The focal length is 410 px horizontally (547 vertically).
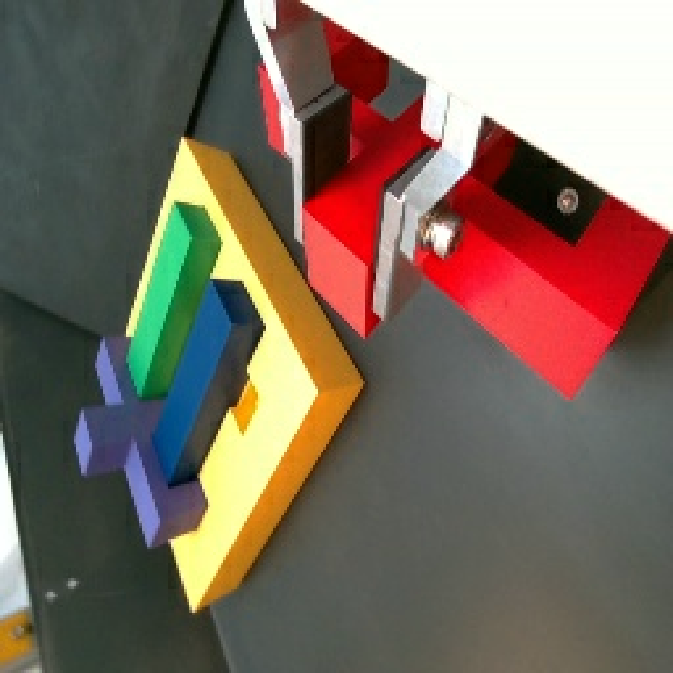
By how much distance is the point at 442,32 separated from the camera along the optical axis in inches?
2.92

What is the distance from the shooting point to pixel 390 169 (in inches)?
6.06

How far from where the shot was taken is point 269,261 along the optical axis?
327 mm

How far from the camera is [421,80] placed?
27.2 cm

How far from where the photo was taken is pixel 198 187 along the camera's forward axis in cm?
35.2

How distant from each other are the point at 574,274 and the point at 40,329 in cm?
60.8

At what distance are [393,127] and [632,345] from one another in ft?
0.469

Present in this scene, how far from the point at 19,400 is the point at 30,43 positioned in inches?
11.54

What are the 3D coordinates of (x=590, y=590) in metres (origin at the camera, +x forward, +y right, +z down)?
(0.212, 0.136, 0.098)

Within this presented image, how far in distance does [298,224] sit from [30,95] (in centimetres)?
44.9

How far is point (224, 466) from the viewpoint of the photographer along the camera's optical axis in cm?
33.5

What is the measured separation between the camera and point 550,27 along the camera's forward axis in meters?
0.061

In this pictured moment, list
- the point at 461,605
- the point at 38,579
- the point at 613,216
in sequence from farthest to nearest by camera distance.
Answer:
the point at 38,579, the point at 461,605, the point at 613,216

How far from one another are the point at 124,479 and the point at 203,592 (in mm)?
194

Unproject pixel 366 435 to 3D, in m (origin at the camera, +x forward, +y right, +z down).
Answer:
(0.306, 0.028, 0.053)

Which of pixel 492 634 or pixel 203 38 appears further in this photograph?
pixel 203 38

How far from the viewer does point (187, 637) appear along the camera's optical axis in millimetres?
434

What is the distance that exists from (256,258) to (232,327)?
0.055 m

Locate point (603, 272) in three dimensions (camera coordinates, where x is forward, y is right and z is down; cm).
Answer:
(12.9, 8.7, -1.6)

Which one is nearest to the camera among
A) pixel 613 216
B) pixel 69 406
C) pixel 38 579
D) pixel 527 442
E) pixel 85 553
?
pixel 613 216

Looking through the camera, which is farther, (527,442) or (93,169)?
(93,169)

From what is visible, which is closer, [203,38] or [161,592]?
[203,38]

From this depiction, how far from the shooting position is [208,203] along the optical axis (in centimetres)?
34.2
